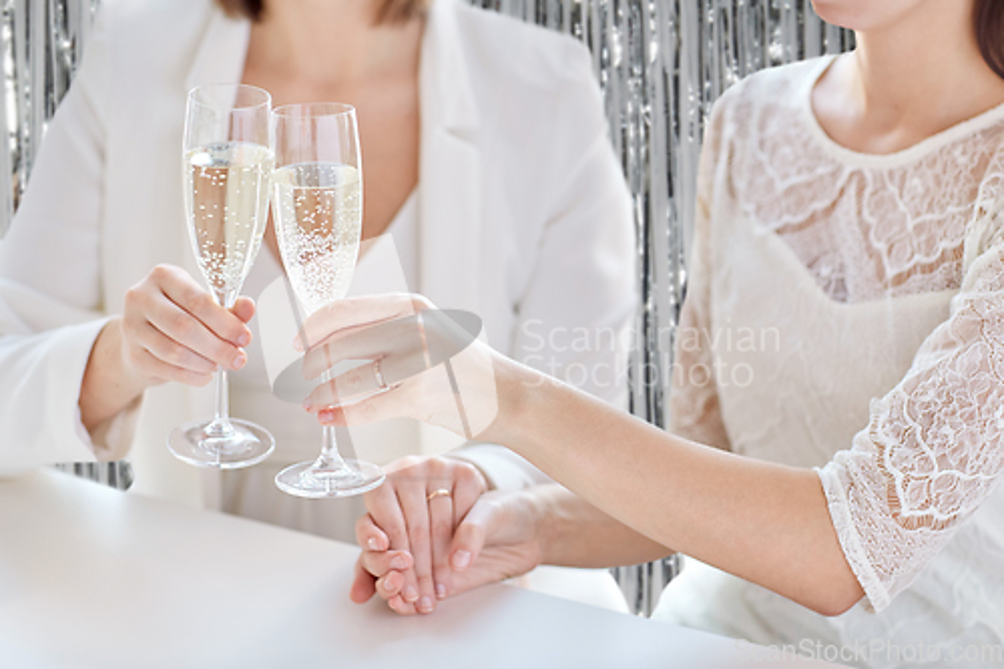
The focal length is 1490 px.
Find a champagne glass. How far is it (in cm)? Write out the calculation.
Pixel: (322, 252)
Opposite edges: (314, 107), (326, 497)
Size in pixels = √((326 − 314)² + (497 − 107)²) = 390 px
Actual size ≈ 22.0 cm
Depth = focal length × actual size ÷ size in pixels = 1490 × 22.0 ÷ 390 = 84.1 cm
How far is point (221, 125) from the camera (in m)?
0.847
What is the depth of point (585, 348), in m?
1.256
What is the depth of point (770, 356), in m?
1.103
